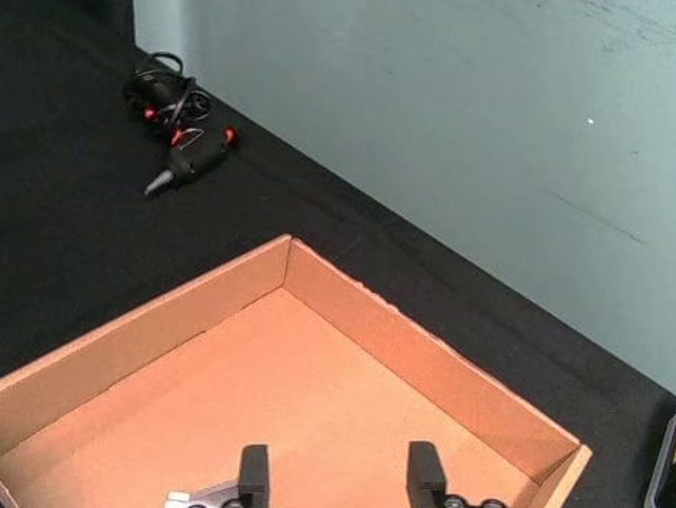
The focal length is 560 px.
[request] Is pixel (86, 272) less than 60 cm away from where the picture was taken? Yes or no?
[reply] yes
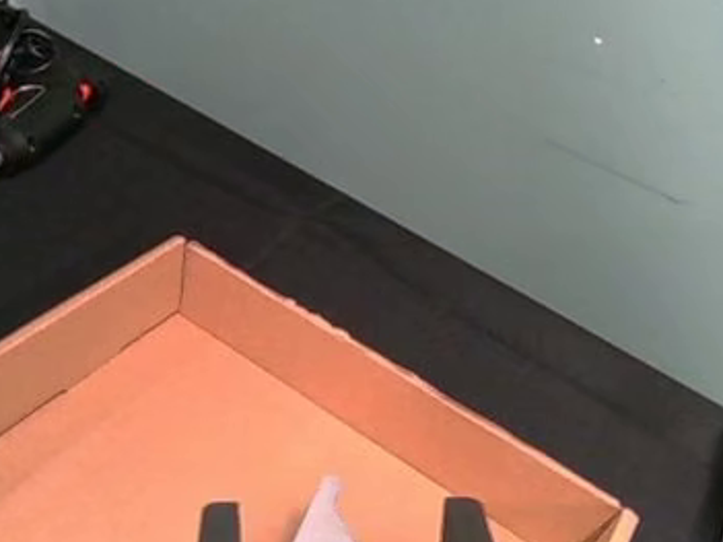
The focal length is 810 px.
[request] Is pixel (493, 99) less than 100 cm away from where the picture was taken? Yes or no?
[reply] yes
